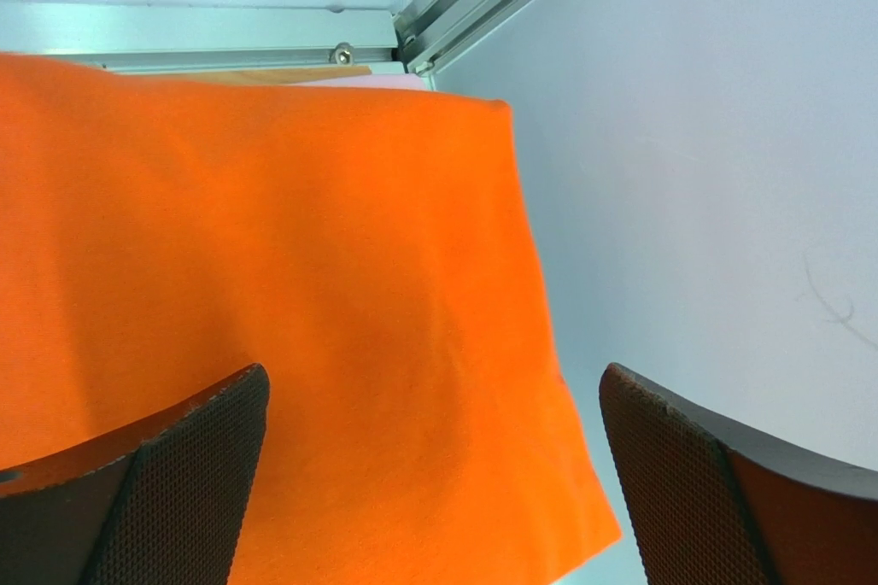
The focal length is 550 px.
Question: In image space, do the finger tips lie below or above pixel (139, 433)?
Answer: above

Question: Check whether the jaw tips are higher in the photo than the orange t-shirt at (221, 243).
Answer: no

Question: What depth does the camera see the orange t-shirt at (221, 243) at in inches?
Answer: 6.9

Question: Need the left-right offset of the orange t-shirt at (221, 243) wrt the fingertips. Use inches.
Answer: left 2.7

